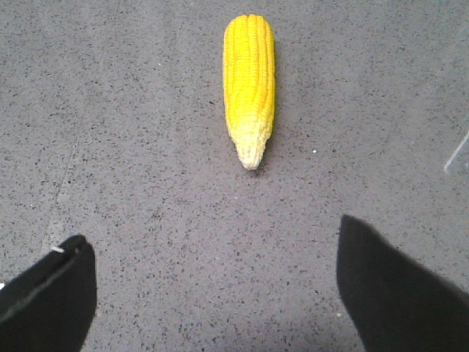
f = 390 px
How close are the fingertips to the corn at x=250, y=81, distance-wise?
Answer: 9.8 inches
